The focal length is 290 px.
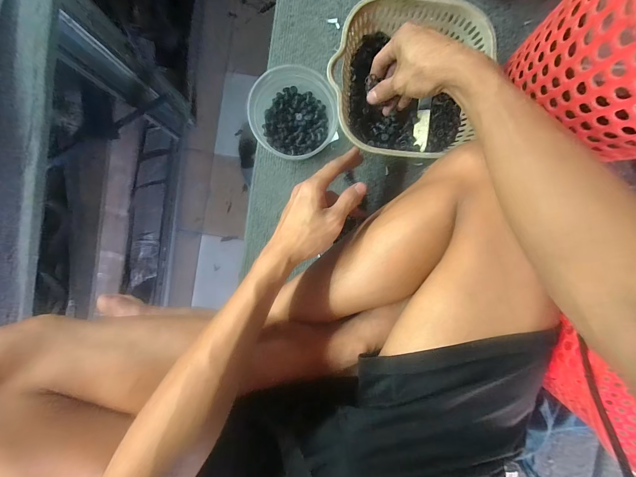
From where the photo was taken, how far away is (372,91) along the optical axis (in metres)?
0.39

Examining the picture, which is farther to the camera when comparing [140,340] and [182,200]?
[182,200]

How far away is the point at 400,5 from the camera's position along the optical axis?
0.37 metres

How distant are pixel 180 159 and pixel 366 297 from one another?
1.25 metres

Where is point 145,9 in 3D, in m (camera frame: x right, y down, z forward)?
(-0.551, -0.731, 0.939)

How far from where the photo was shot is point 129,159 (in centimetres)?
122.7

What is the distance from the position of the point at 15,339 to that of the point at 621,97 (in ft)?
1.91

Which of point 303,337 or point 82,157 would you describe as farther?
point 82,157

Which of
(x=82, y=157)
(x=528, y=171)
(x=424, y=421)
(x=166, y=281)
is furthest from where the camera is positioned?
(x=166, y=281)

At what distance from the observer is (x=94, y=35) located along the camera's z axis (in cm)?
72.6

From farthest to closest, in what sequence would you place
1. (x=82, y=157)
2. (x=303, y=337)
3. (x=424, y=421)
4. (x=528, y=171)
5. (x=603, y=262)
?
1. (x=82, y=157)
2. (x=303, y=337)
3. (x=424, y=421)
4. (x=528, y=171)
5. (x=603, y=262)

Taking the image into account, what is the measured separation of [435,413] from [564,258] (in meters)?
0.21

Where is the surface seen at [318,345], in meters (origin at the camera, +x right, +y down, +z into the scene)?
(0.000, 0.141, 0.387)

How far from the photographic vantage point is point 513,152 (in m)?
0.24

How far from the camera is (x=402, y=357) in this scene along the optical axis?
12.81 inches

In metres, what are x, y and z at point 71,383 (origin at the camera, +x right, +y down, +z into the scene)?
(-0.226, 0.133, 0.270)

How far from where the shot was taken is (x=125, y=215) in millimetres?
1244

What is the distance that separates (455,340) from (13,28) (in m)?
0.84

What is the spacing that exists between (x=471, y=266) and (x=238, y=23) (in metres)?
1.57

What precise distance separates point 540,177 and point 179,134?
135.5 cm

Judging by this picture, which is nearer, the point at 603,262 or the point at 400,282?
the point at 603,262

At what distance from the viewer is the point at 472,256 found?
299mm

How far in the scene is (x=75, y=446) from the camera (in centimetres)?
26.0
